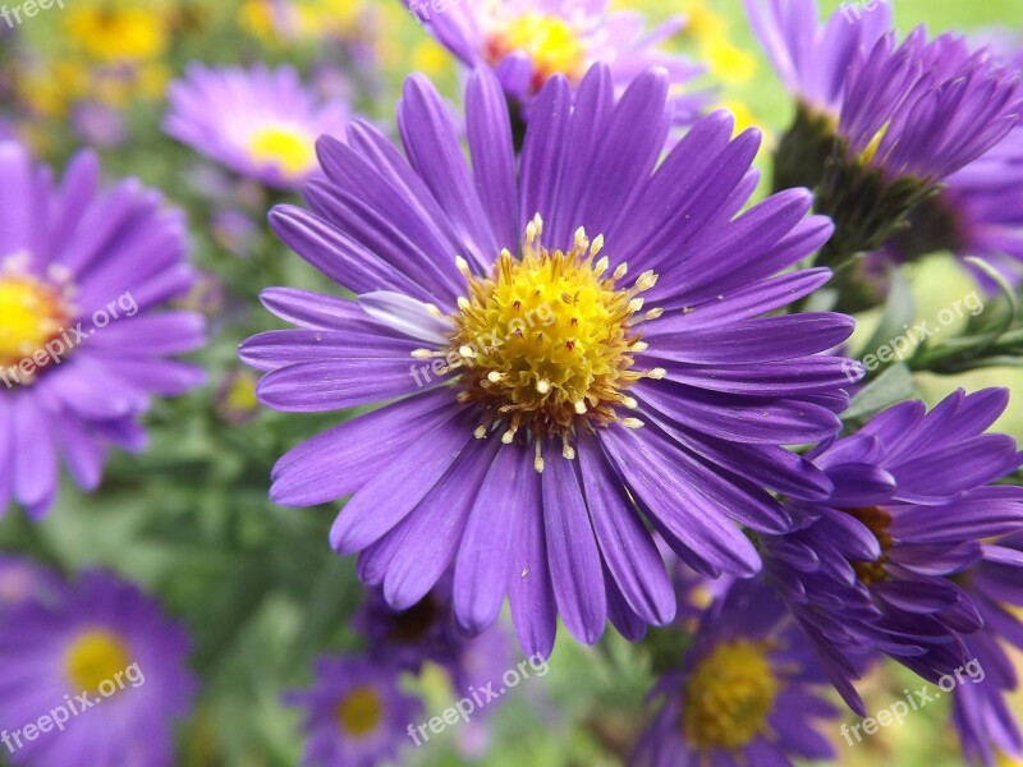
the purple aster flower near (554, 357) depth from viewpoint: 2.6 in.
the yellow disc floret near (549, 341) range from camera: 2.6 in.
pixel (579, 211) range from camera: 2.6 in.
